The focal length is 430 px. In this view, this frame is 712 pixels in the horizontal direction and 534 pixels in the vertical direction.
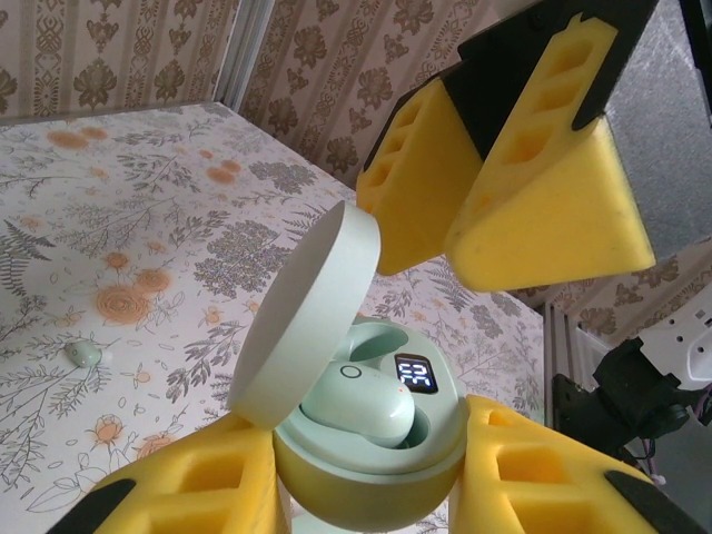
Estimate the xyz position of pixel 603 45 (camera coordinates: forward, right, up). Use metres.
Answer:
(0.087, 0.049, 0.045)

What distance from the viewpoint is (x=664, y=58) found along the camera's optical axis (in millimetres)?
83

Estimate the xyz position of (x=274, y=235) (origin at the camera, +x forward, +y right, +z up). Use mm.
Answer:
(559, -110, 42)

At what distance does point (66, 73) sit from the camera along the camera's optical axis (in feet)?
1.807

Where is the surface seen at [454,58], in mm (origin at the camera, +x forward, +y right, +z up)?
(695, 153, 338)

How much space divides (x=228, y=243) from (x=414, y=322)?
0.818ft

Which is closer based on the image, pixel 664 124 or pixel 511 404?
pixel 664 124

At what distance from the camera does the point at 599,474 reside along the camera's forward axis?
6.1cm

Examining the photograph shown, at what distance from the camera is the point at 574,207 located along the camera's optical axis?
8.3 cm

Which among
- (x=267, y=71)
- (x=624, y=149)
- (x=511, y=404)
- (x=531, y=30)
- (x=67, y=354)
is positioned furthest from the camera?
(x=267, y=71)

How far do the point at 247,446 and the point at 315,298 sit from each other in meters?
0.026

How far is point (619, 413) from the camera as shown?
0.476 metres

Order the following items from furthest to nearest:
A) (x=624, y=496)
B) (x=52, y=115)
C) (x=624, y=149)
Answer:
1. (x=52, y=115)
2. (x=624, y=149)
3. (x=624, y=496)

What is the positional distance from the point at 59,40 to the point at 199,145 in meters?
0.200

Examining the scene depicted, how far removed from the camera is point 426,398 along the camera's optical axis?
8.5 cm

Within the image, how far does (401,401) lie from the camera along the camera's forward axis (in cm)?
7.7

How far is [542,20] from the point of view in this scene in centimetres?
12.5

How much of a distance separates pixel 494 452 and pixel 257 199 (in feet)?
1.894

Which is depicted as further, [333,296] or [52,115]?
[52,115]

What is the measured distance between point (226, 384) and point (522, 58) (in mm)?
328

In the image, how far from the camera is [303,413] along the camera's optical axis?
7.7cm

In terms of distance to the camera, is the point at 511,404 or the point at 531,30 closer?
the point at 531,30

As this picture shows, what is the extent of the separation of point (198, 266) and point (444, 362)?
1.317ft
